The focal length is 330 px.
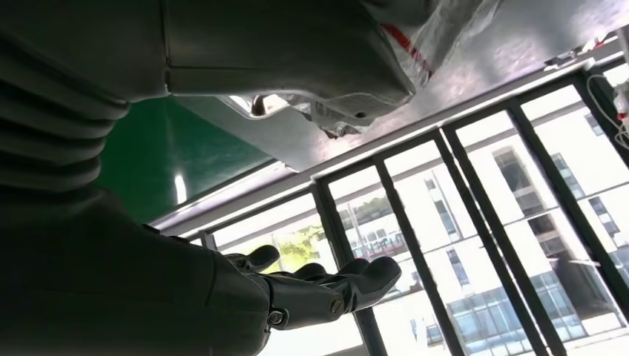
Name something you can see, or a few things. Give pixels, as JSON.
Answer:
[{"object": "package", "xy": [423, 38]}]

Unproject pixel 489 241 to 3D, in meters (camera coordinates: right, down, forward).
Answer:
(1.244, 0.457, 2.352)

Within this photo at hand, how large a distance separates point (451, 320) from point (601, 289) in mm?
936

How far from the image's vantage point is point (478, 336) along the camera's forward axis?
2.234 meters

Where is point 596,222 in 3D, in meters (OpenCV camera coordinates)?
(1.851, 0.294, 2.154)

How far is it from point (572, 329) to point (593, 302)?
21.1 cm

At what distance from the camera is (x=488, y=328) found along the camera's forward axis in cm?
222.8

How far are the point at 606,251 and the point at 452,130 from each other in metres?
1.242

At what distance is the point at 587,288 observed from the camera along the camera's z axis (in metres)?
2.100

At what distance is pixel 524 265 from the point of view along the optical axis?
7.400ft

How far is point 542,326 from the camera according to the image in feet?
6.971

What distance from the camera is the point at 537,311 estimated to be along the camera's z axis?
215.5cm

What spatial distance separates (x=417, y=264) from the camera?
251.3 centimetres

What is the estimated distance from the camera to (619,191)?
2.147 meters

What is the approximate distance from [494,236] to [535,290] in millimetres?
419
